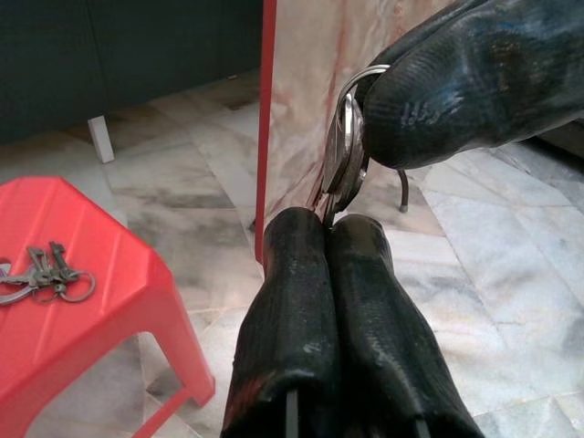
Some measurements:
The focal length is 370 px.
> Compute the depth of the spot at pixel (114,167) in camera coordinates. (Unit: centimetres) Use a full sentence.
The range from the camera to the spot at pixel (114,167) is 112cm.
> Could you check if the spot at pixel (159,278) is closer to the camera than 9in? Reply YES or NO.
NO
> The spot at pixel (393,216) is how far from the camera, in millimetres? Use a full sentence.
Measured from the camera, the spot at pixel (393,216) is 1199mm away.
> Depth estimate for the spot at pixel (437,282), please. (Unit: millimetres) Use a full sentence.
In this image, the depth of the spot at pixel (437,282) is roughly 1033mm.
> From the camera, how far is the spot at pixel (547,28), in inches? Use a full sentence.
The camera is separated from the spot at pixel (547,28) by 3in.
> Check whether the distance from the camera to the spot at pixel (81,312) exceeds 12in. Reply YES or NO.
YES
